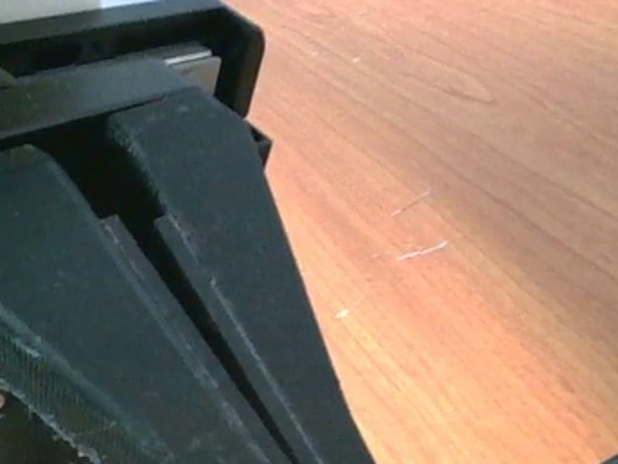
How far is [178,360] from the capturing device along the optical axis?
0.235ft

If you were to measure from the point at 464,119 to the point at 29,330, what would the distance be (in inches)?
11.57

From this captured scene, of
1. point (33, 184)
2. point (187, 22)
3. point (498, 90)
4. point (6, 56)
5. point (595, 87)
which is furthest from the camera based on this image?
point (498, 90)

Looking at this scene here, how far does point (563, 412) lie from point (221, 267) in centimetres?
17.8

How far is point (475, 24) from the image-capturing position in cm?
37.7

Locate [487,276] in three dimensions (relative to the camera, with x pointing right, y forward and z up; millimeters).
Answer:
(67, 274, -17)

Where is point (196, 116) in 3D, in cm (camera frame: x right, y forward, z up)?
(-1.5, 9.3, 1.5)

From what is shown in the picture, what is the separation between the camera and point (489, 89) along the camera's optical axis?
0.339 m

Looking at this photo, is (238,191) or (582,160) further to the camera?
(582,160)

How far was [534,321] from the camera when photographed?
25.2cm

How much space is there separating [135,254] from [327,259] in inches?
9.94

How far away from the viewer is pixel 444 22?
39.2 centimetres

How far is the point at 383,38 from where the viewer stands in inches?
16.35

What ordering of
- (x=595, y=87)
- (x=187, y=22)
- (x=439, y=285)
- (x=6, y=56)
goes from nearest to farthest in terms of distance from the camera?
(x=6, y=56) → (x=187, y=22) → (x=439, y=285) → (x=595, y=87)

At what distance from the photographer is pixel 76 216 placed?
0.245ft

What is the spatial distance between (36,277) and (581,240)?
23.0 centimetres

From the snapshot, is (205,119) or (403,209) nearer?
(205,119)

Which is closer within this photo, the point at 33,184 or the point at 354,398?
the point at 33,184

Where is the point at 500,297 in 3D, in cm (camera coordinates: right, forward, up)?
(6.9, 26.5, -2.4)

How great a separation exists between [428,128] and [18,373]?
29.8 centimetres

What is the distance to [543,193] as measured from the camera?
28.5cm

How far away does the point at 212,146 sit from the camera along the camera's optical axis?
0.301 feet
